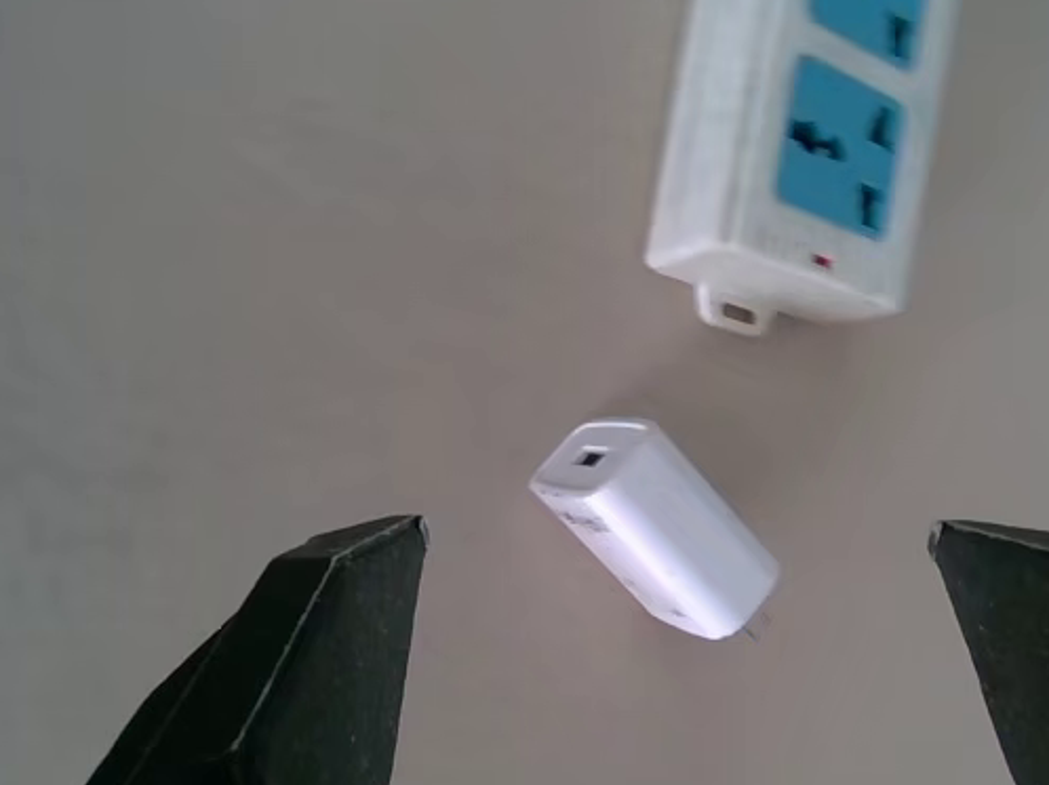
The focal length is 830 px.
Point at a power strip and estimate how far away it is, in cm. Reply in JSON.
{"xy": [816, 55], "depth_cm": 18.8}
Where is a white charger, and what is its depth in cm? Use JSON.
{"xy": [618, 482], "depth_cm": 17.5}
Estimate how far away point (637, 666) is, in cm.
21.8
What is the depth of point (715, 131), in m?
0.192
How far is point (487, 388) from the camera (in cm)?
20.1
